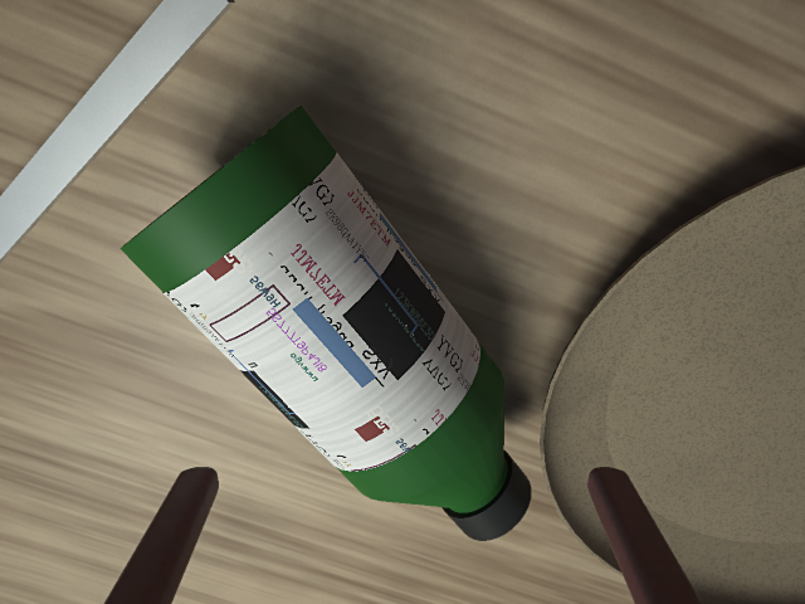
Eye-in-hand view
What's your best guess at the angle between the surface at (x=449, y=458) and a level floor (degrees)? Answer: approx. 26°
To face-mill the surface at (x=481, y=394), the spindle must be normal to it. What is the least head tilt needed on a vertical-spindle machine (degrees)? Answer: approx. 64°
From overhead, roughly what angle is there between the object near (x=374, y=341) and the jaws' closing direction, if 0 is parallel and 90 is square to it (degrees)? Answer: approx. 55°
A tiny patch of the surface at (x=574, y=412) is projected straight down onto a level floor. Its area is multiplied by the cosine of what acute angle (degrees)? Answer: approx. 21°
